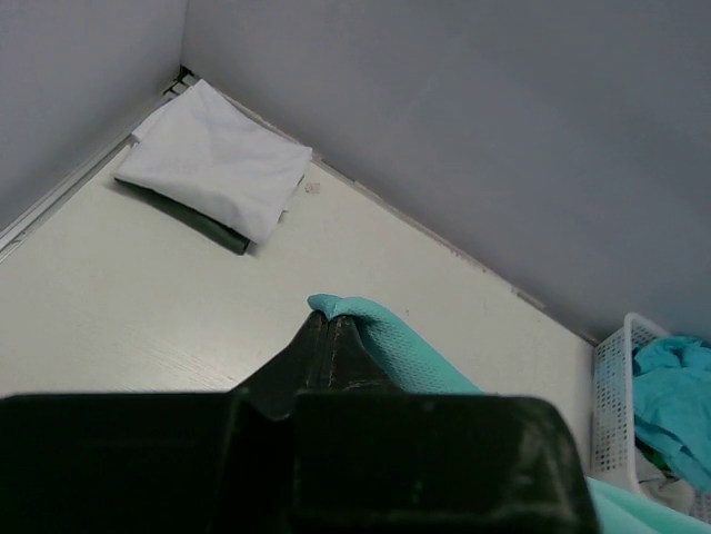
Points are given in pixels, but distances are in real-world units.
Measure point (670,70) to point (353,366), straight line. Roughly is fine. Don't use digits.
sixty-three centimetres
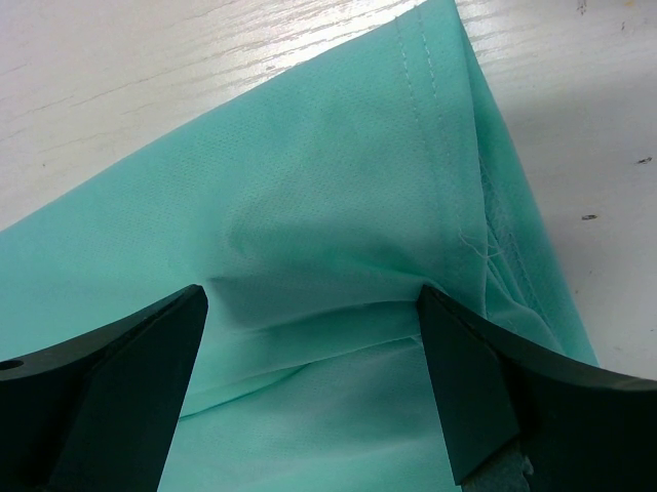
Measure point (65,313) to point (348,298), straight line. Roughly is fine. Don't use digits.
fourteen centimetres
